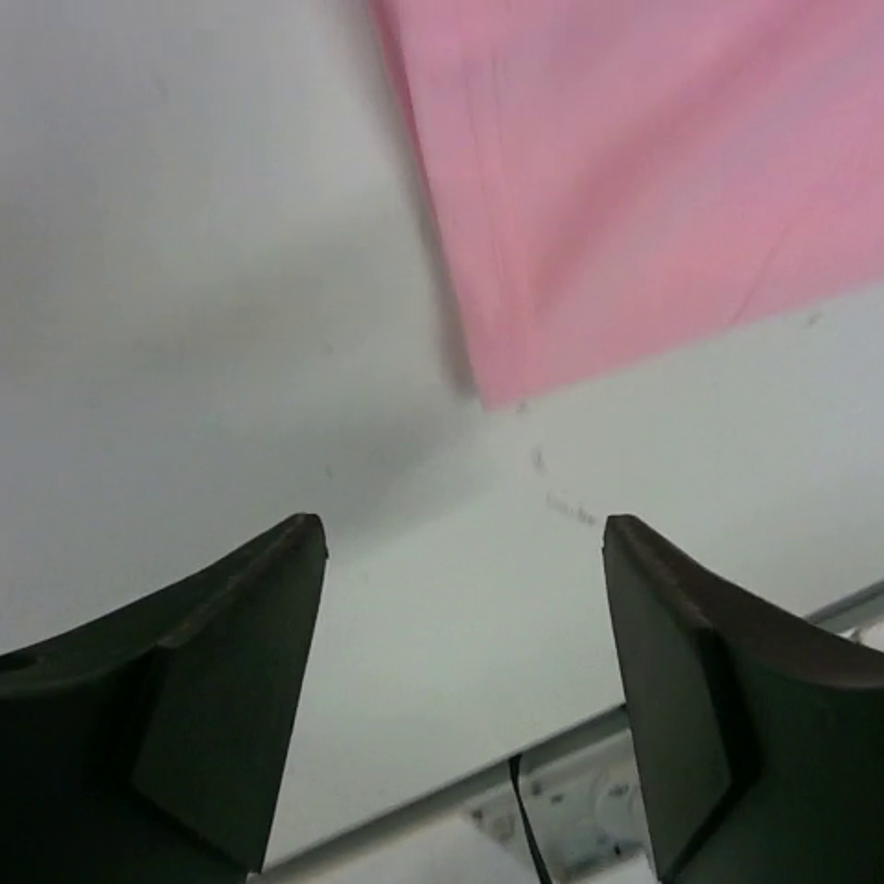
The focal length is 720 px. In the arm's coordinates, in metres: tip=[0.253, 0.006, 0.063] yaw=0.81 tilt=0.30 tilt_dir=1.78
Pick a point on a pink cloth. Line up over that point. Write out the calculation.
Pink cloth: pixel (656, 174)
Where the gripper would land: (429, 371)
Error right in the picture ≈ 0.060 m
Error up in the picture ≈ 0.052 m
Picture right, in the arm's axes = (cos(yaw), sin(yaw)) = (cos(0.81), sin(0.81)) = (0.689, 0.724)
Picture up, in the arm's axes = (-sin(yaw), cos(yaw)) = (-0.724, 0.689)
Move = error right * picture right + error up * picture up = 0.060 * (0.689, 0.724) + 0.052 * (-0.724, 0.689) = (0.004, 0.079) m
Goal = tip + move = (0.253, 0.006) + (0.004, 0.079) = (0.257, 0.085) m
Distance to move = sqrt(0.004^2 + 0.079^2) = 0.079 m
Lined up before the move (within 0.02 m)? 0.079 >= 0.02, so no
